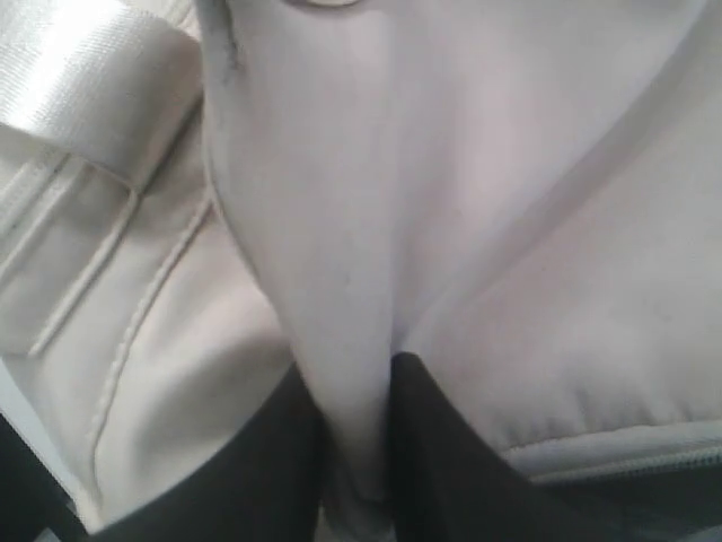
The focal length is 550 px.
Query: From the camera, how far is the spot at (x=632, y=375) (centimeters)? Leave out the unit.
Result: 13.8
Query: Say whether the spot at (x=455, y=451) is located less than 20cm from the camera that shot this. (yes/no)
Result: yes
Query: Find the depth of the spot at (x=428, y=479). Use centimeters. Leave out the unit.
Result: 7.4
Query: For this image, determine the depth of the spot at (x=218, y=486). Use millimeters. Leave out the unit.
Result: 69
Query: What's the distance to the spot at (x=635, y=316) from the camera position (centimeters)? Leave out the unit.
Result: 14.7
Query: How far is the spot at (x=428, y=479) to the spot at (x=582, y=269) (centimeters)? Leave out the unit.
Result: 10.1
